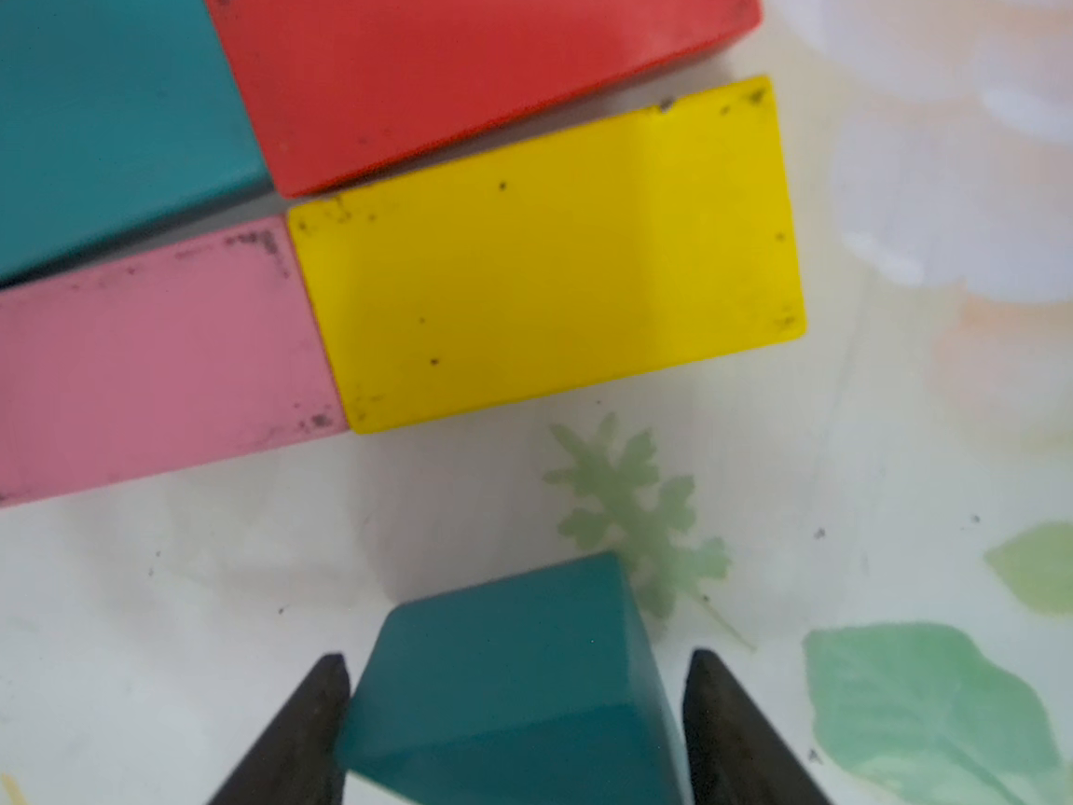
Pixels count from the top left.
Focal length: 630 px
Tell me the actual length of the yellow brick at [583, 256]. 2.4 in.
Quick check: width of the yellow brick at [583, 256]? 1.2 in.
